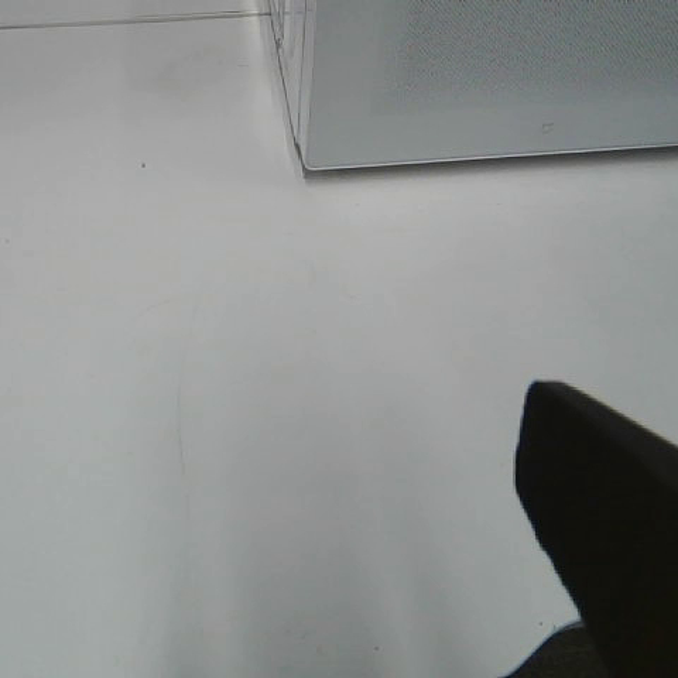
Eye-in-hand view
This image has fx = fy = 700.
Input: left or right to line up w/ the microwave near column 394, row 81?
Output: right
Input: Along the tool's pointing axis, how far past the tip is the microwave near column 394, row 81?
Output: 0.395 m
